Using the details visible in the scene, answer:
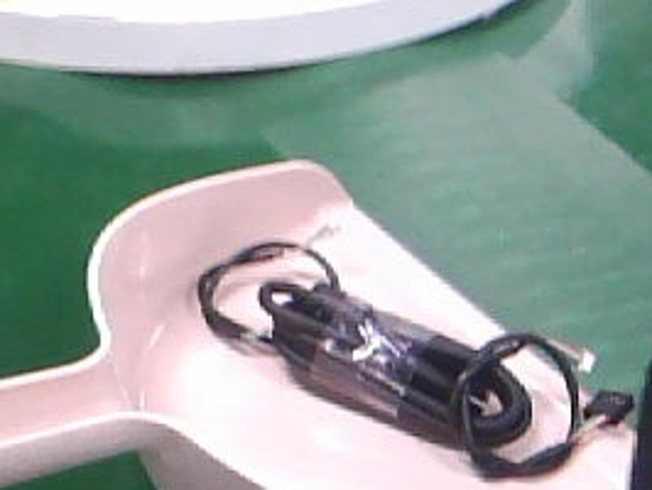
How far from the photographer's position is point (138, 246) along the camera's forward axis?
0.454 m

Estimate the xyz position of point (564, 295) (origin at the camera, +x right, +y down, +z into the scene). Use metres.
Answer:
(0.098, 0.020, 0.506)

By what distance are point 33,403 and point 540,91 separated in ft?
1.224

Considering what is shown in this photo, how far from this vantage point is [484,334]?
0.483m

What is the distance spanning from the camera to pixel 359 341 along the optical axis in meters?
0.439

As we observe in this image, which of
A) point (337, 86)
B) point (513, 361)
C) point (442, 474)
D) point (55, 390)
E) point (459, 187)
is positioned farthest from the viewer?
point (337, 86)

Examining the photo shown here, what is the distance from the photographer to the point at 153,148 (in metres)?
0.590

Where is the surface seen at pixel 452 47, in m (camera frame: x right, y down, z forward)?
(0.071, -0.111, 0.676)

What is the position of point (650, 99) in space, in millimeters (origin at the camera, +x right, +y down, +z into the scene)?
(170, -77, 636)

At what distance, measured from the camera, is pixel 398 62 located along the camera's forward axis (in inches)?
26.02

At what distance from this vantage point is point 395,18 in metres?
0.664

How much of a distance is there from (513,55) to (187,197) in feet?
0.871

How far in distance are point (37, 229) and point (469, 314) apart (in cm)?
19.4

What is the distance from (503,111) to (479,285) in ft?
0.474

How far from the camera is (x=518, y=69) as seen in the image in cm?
65.7

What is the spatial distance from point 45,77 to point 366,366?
11.71 inches

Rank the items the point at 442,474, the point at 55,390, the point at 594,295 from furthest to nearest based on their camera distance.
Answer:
the point at 594,295, the point at 442,474, the point at 55,390

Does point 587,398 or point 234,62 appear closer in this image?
point 587,398

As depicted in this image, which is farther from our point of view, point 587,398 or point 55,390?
point 587,398

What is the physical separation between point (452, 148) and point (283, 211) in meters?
0.117

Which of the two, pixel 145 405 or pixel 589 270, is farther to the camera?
pixel 589 270

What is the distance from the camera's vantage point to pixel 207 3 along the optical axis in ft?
2.090

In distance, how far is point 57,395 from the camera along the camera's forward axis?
1.165 feet
